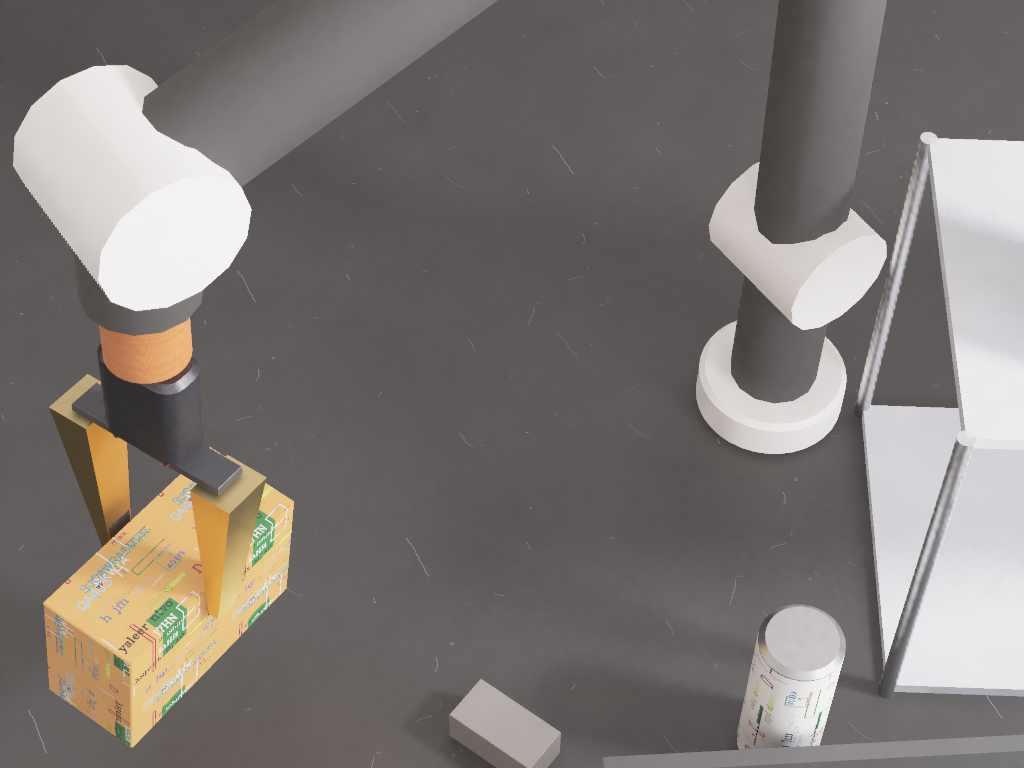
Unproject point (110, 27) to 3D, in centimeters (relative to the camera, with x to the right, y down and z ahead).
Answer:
(-33.9, -30.1, 176.1)

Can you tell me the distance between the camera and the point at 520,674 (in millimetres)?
1387

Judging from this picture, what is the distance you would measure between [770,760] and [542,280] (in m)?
0.471

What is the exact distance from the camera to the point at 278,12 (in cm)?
98.4

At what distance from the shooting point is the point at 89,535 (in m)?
1.449

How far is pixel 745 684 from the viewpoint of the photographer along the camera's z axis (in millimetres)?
1385

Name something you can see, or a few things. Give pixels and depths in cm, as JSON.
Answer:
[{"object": "block", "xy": [503, 730], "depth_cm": 132.9}, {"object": "box", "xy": [155, 612], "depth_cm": 117.3}]

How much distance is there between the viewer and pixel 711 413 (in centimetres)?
149.8

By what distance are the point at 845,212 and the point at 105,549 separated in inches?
20.26

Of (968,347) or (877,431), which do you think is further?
(877,431)

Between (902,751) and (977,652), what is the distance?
14.7cm

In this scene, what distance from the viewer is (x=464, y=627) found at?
4.621 ft

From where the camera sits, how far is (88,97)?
0.981m

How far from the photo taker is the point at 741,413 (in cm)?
147.9

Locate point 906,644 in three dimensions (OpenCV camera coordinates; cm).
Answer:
(25.1, 16.6, 132.5)

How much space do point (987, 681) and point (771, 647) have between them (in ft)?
0.688

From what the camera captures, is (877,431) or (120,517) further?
(877,431)

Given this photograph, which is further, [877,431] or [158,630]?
[877,431]
